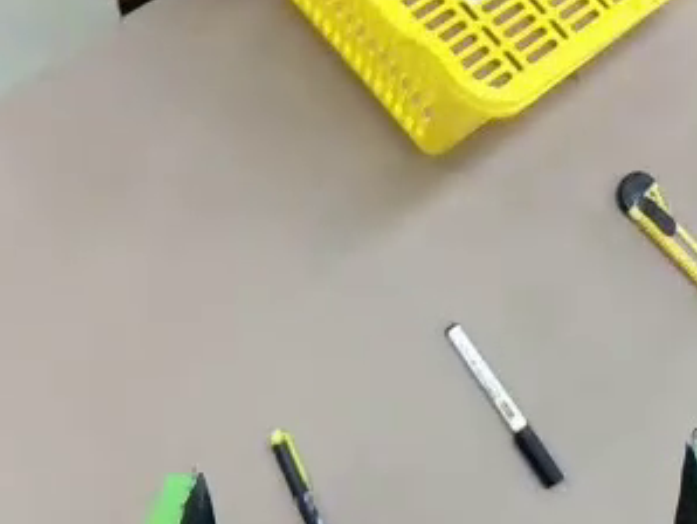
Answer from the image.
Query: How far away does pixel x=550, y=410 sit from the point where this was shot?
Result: Maybe 59.6 centimetres.
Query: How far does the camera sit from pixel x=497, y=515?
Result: It's 57.4 centimetres away.
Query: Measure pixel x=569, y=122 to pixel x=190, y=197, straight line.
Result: Approximately 30.0 centimetres.
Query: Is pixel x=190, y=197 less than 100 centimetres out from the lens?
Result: Yes.
